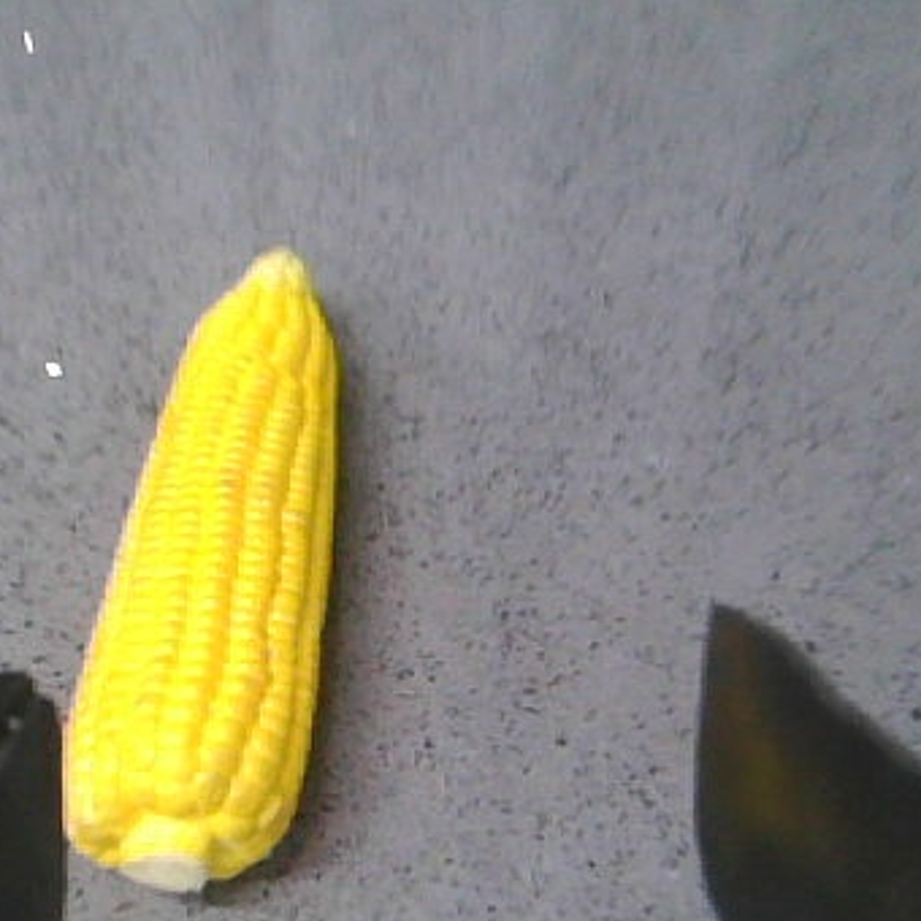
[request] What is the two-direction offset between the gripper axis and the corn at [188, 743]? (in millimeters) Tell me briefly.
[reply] Move 37 millimeters left and 82 millimeters down.
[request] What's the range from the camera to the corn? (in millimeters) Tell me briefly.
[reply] Somewhere near 257 millimeters.
